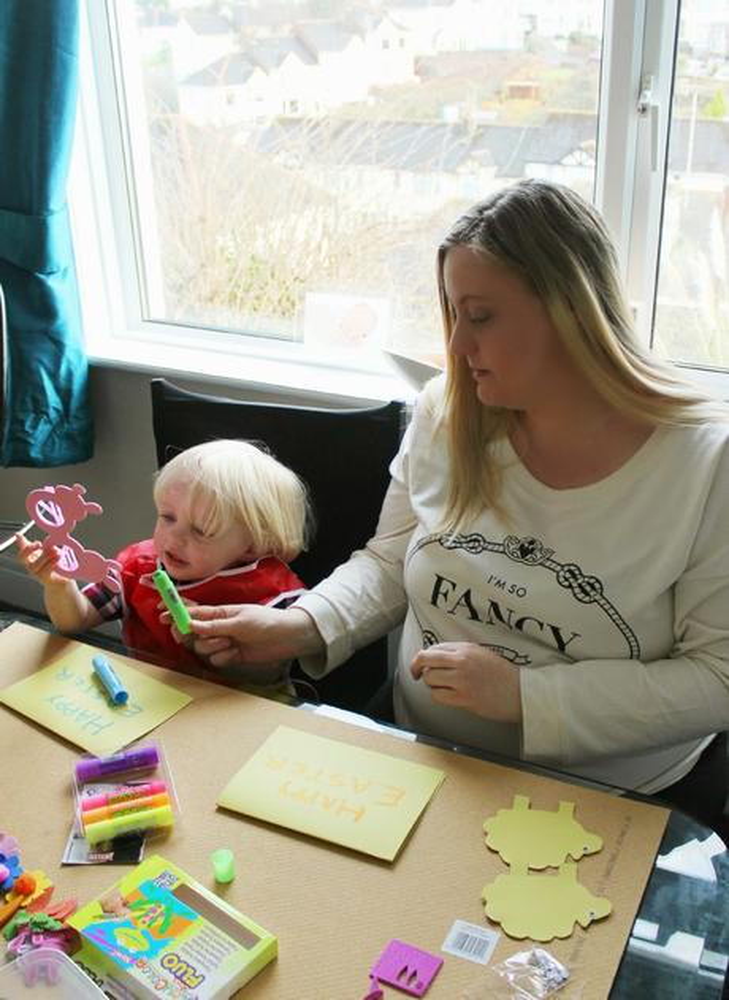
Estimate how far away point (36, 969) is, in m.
0.844
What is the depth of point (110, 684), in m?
1.235
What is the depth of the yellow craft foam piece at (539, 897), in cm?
90.2
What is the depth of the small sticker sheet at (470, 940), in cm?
86.9
